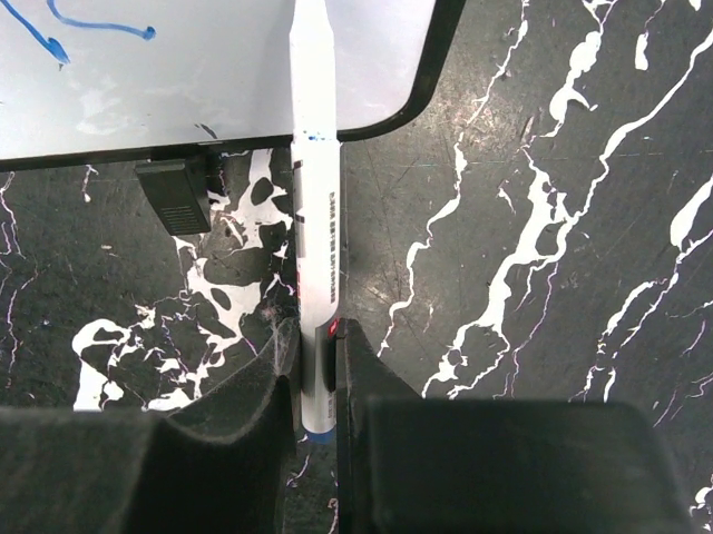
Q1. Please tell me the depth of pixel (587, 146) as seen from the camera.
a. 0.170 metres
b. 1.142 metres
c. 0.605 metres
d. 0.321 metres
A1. a.

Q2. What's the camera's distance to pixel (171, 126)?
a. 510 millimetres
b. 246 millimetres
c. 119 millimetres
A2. c.

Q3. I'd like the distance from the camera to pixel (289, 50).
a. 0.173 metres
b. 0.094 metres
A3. b.

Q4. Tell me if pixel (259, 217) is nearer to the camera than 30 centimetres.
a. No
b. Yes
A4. b.

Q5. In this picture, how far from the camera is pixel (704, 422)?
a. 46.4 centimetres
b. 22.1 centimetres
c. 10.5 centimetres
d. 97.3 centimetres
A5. b.

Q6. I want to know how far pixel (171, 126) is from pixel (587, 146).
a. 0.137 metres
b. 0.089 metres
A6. a.

